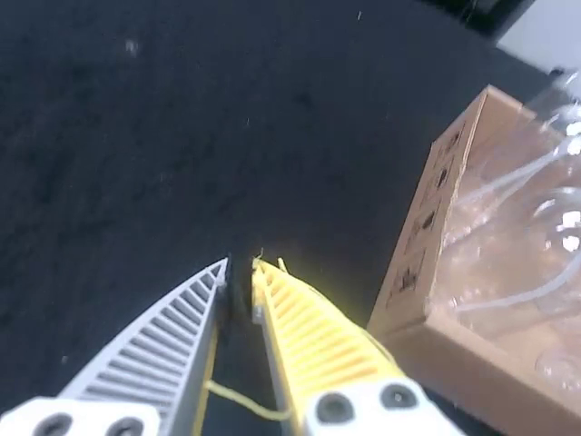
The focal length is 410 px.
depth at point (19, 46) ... 0.212 m.
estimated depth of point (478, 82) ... 0.319 m.
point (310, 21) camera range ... 0.296 m.
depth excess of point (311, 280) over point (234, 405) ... 0.034 m.
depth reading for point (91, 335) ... 0.155 m.
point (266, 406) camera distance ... 0.162 m.
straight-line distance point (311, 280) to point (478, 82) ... 0.229 m.
